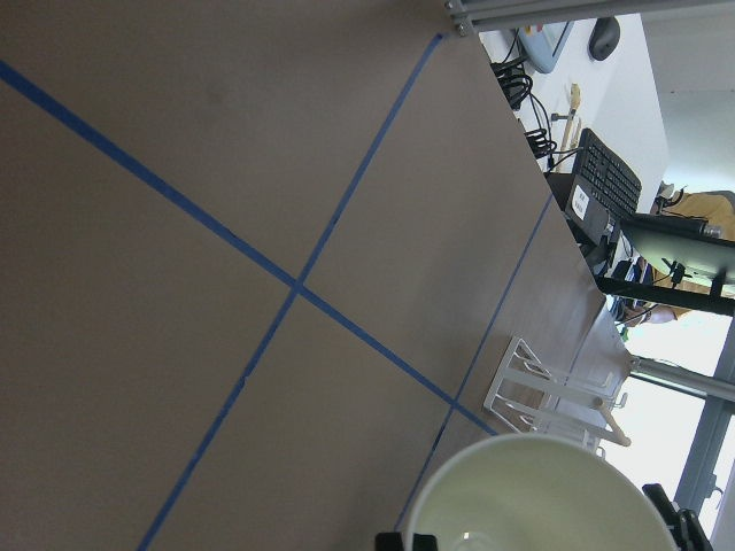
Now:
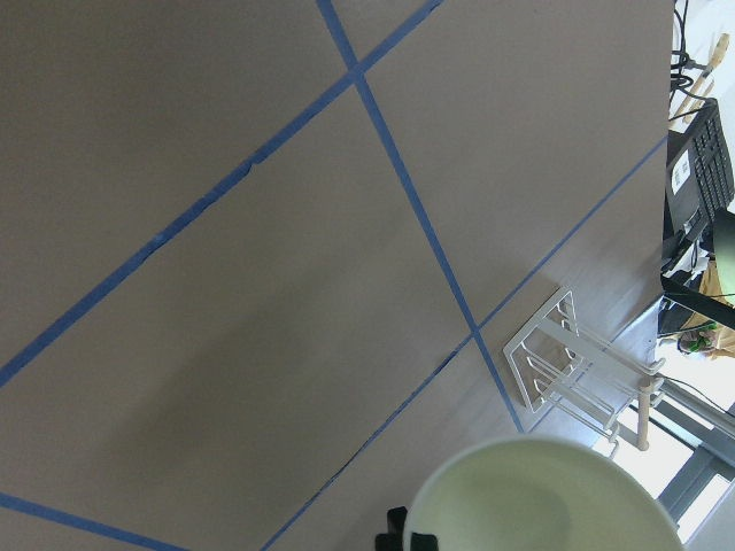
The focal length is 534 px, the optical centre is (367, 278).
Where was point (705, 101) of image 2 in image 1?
[580, 137]
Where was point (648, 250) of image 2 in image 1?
[577, 274]
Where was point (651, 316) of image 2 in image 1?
[605, 317]
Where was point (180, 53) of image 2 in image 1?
[179, 338]
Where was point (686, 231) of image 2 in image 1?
[608, 234]
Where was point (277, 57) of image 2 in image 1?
[241, 306]
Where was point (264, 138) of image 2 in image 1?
[248, 358]
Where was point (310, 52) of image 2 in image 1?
[261, 291]
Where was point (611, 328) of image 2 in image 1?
[572, 344]
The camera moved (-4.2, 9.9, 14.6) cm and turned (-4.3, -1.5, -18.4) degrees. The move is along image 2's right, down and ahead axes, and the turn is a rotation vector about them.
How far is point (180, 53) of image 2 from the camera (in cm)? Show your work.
In image 1: (179, 338)
Lens distortion: small
With the camera's turn undone = (179, 338) rotated by (4.3, 1.5, 18.4) degrees = (192, 239)
Disparity in y = 239 - 53 = 186 px
Pixels from centre = 239 - 278 = -39 px
Depth = (focal length · move down - pixels from centre · move ahead) / disparity = (534 · 9.9 - (-39) · 14.6) / 186 = (5286.6 - (-569.4)) / 186 = 5856 / 186 = 31.5 cm
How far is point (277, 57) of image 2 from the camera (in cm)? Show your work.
In image 1: (241, 306)
Lens distortion: small
With the camera's turn undone = (241, 306) rotated by (4.3, 1.5, 18.4) degrees = (259, 228)
Disparity in y = 228 - 57 = 171 px
Pixels from centre = 228 - 278 = -50 px
Depth = (focal length · move down - pixels from centre · move ahead) / disparity = (534 · 9.9 - (-50) · 14.6) / 171 = (5286.6 - (-730)) / 171 = 6016.6 / 171 = 35.2 cm
